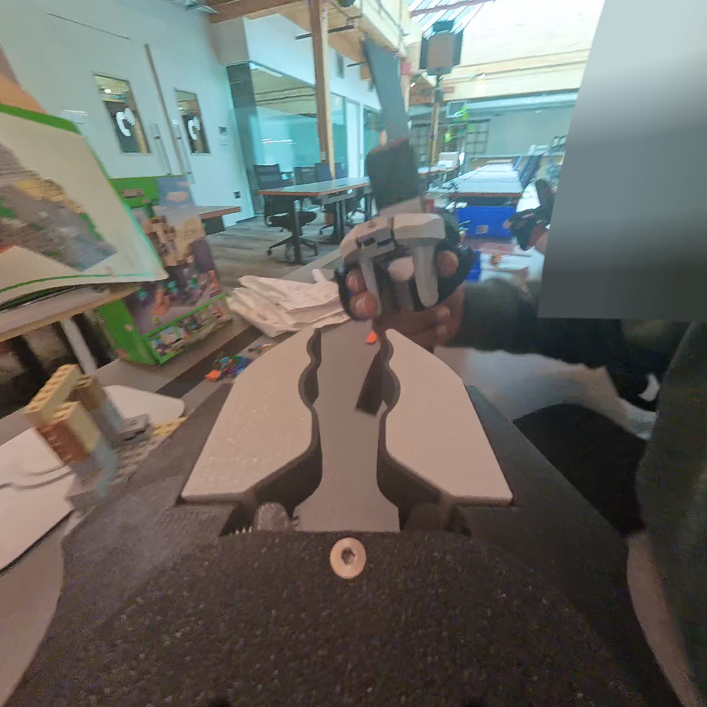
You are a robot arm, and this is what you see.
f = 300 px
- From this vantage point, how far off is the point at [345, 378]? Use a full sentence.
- The camera sees the point at [345, 378] at a depth of 45 centimetres.
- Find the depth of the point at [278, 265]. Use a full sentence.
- From the viewpoint of this photo, the point at [278, 265] is 343 centimetres away.
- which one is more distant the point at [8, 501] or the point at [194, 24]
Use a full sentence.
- Between the point at [8, 501] and the point at [194, 24], the one lying at greater depth is the point at [194, 24].
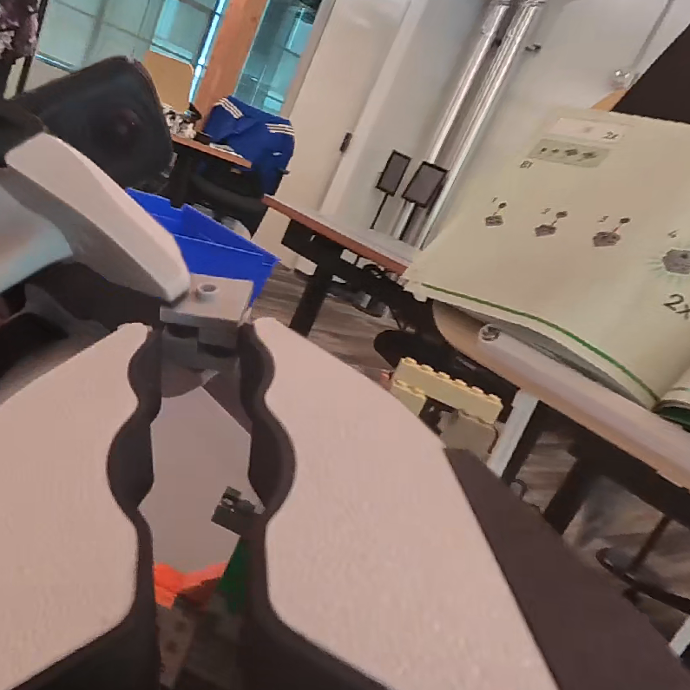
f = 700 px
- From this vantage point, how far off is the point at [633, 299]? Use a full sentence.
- The camera sees the point at [633, 299] at a depth of 44 centimetres.
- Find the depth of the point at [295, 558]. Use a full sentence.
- From the viewpoint of this photo, the point at [295, 558] is 8 centimetres away.
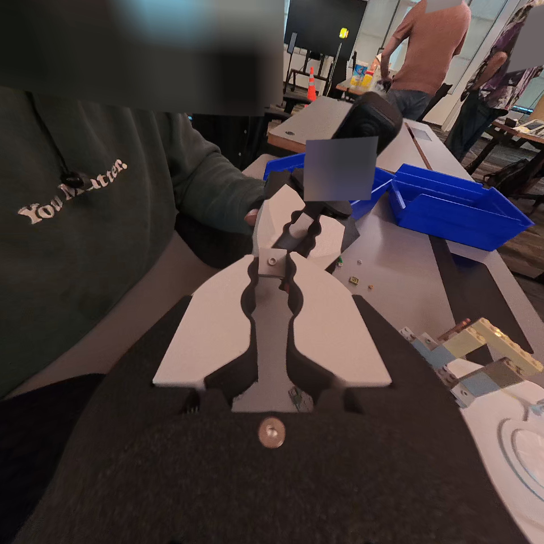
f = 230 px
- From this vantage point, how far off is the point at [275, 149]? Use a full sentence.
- The camera sees the point at [275, 149] at a depth of 83 centimetres.
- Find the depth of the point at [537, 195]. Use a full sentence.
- From the viewpoint of this photo, the point at [537, 195] is 330 centimetres away.
